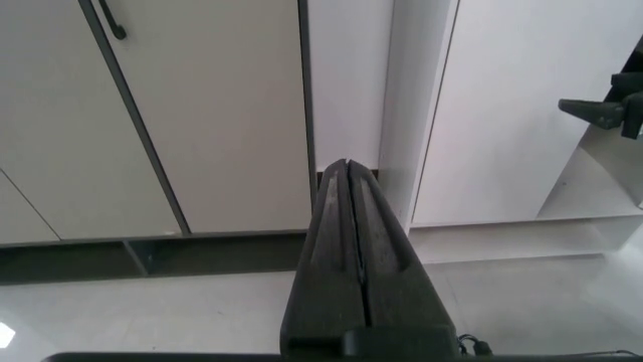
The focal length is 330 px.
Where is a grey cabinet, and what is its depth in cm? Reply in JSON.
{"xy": [222, 111], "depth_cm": 38.0}
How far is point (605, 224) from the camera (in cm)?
57.0
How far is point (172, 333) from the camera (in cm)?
51.0
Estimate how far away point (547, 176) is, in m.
0.449
